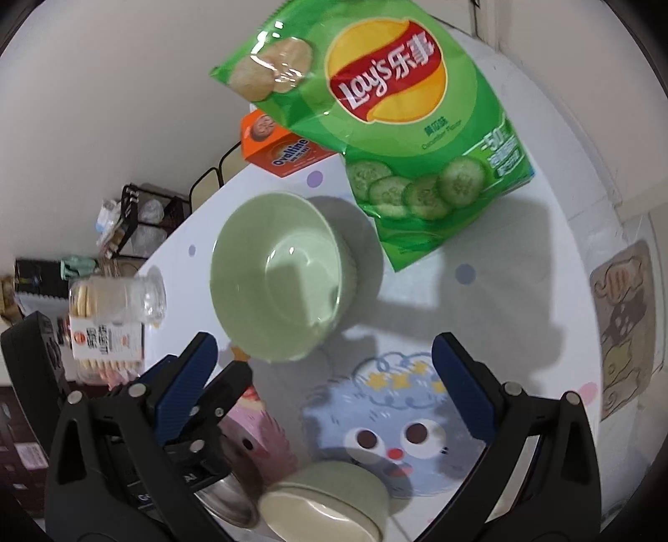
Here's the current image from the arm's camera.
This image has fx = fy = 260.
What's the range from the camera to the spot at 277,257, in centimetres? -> 23.3 centimetres.
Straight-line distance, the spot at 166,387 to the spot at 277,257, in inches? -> 6.9 inches.
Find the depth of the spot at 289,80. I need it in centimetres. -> 10.5 centimetres.
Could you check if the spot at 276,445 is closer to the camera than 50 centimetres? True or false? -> True.
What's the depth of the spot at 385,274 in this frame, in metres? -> 0.190 metres.
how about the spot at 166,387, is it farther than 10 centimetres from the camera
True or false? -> False.
